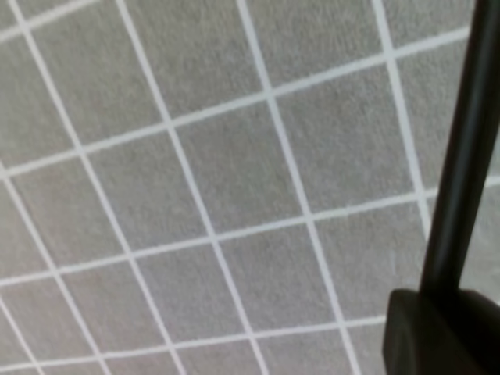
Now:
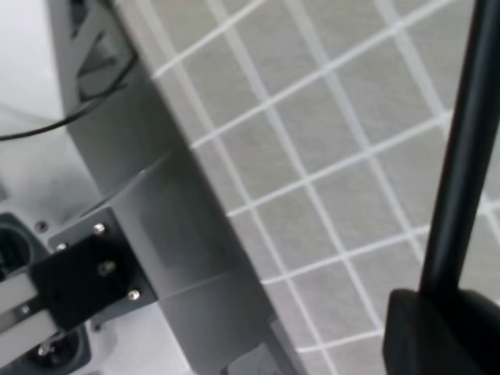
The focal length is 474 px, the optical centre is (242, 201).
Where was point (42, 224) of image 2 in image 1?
out of view
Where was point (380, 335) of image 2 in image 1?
[57, 346]
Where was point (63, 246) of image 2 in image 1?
out of view
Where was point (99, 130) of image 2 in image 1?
out of view
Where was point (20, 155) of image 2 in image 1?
out of view
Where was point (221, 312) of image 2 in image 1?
out of view
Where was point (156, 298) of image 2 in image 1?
out of view
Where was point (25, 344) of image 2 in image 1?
out of view
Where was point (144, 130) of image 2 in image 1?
out of view
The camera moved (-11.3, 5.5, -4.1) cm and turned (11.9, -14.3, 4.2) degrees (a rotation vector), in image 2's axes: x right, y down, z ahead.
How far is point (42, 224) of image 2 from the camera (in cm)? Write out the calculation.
Match in image 1: out of view, so can't triangulate
Estimated depth ~ 40.1 cm
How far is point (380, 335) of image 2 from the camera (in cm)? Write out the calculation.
Match in image 1: (57, 346)
Lens distortion: small
With the camera's turn undone = (57, 346) rotated by (-11.9, 14.3, -4.2) degrees = (188, 459)
Disparity in x = 188 - 380 = -192 px
Pixels from centre = 188 - 242 = -54 px
Depth = (focal length * move right - pixels from centre * move ahead) / disparity = (474 * (-11.3) - (-54) * (-4.1)) / (-192) = (-5356.2 - 221.4) / (-192) = -5577.6 / (-192) = 29.1 cm
